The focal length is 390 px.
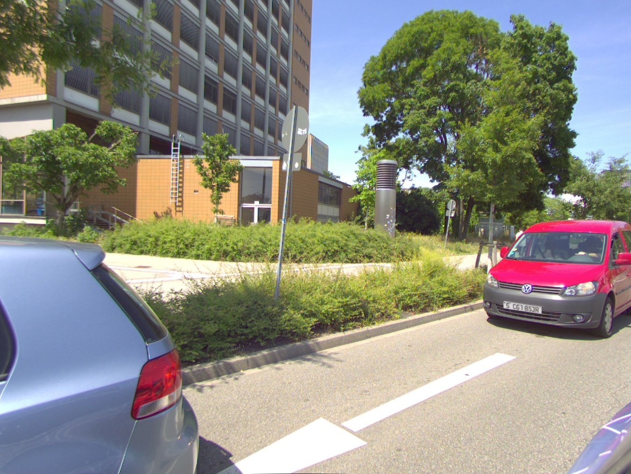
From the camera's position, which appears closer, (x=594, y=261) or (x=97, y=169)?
(x=594, y=261)

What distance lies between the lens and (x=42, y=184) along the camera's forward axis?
2005 cm

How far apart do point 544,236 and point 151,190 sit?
2160cm

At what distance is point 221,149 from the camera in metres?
16.8

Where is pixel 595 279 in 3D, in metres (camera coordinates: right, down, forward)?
(4.09, 0.59, 5.90)

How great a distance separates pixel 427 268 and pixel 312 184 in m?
19.3

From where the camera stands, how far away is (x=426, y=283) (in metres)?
7.38

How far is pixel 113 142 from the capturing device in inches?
844

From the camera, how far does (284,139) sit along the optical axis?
17.9 feet

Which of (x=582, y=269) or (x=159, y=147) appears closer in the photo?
(x=582, y=269)

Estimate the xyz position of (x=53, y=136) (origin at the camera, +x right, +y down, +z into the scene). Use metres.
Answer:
(-13.62, -5.01, 19.82)

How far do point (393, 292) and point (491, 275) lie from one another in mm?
1726

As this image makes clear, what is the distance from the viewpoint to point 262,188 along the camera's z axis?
86.7ft

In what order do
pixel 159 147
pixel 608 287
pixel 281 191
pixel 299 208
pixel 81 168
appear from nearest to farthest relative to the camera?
pixel 608 287
pixel 81 168
pixel 281 191
pixel 299 208
pixel 159 147

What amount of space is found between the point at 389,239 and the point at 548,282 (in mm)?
11127

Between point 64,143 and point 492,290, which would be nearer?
point 492,290

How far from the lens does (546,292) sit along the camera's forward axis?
19.6ft

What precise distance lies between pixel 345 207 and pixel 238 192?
13.7 meters

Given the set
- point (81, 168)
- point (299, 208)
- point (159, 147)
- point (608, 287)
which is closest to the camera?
point (608, 287)

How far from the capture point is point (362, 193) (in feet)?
73.0

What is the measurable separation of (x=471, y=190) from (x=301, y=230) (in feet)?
21.8

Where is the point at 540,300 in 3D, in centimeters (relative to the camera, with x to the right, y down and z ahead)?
(336, 90, 600)

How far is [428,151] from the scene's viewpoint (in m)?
32.3
